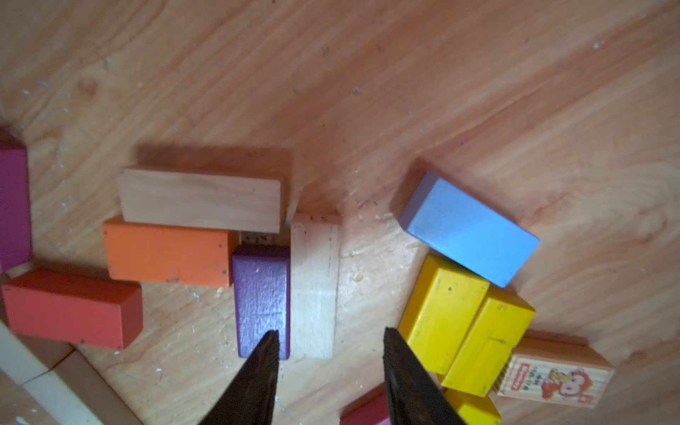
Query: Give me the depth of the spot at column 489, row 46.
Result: About 0.108 m
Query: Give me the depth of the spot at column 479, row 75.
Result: About 0.110 m
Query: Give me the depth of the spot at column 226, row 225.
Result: About 0.116 m
